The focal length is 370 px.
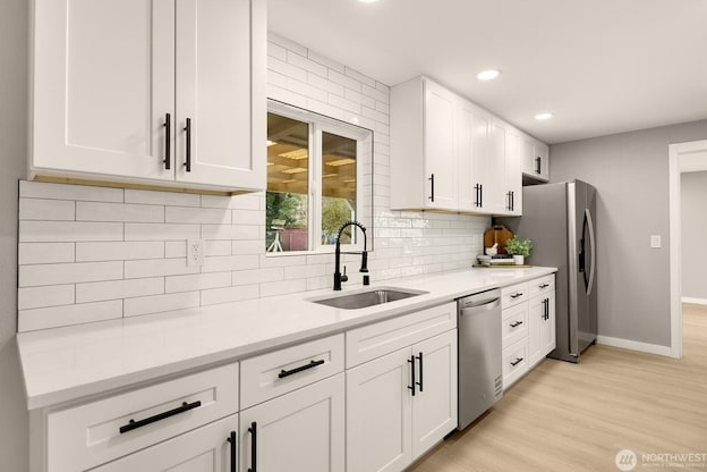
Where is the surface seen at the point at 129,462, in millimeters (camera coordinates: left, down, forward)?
(573, 579, 958)

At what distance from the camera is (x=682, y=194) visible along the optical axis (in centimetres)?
660

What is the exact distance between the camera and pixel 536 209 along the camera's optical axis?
12.7 feet

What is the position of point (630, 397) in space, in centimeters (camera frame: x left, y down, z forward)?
(-212, 123, 282)

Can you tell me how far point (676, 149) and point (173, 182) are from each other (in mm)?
4737

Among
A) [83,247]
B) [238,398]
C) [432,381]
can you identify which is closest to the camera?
[238,398]

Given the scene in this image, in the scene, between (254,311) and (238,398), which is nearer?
(238,398)

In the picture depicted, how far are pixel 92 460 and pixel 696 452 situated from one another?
9.70 feet

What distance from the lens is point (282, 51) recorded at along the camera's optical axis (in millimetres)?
2134

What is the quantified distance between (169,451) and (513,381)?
257 centimetres

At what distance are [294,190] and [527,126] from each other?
282 cm

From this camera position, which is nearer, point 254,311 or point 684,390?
point 254,311

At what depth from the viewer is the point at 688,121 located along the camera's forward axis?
3.74 m

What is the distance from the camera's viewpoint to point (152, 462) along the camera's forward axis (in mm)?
993

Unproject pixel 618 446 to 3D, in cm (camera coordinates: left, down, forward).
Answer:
(-155, 123, 217)

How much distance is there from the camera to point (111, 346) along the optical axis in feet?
3.79

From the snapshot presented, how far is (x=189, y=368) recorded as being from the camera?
105cm

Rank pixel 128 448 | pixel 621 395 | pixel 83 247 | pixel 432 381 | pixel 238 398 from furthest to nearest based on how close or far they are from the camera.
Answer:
pixel 621 395
pixel 432 381
pixel 83 247
pixel 238 398
pixel 128 448

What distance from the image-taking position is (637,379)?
3.18 meters

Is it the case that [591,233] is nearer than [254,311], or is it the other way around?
[254,311]

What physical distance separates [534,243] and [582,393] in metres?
1.53

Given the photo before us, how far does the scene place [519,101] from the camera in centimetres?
316

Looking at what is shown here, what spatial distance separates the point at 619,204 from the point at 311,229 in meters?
3.72
